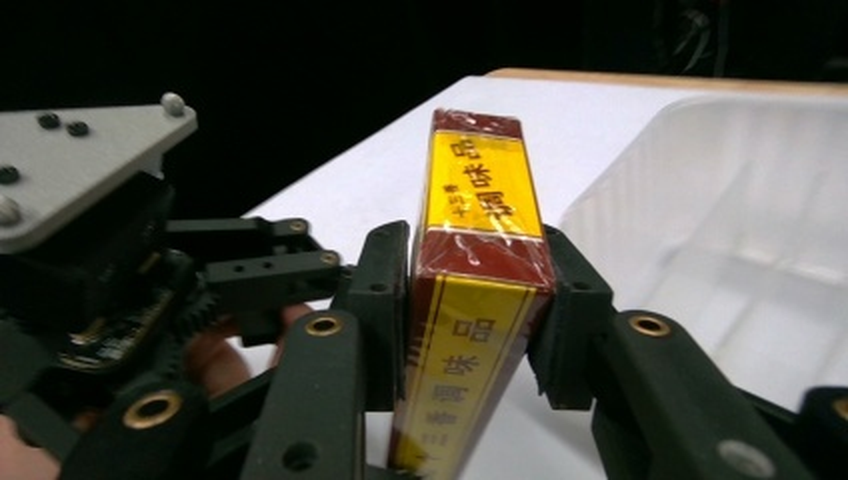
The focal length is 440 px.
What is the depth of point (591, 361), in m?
0.076
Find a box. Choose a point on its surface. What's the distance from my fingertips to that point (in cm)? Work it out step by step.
Where the fingertips would meet: at (457, 265), depth ~ 11.2 cm
Box: at (481, 291), depth ~ 7.6 cm
Ahead = object depth - fingertip depth = 7.6 - 11.2 = -3.6 cm
Right of the fingertips ~ 0.1 cm
Down from the fingertips ~ 0.2 cm
Straight-line distance = sqrt(ahead**2 + right**2 + down**2) = sqrt((-3.6)**2 + 0.1**2 + 0.2**2) = 3.6 cm
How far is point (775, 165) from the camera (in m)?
0.212
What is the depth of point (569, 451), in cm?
19.5
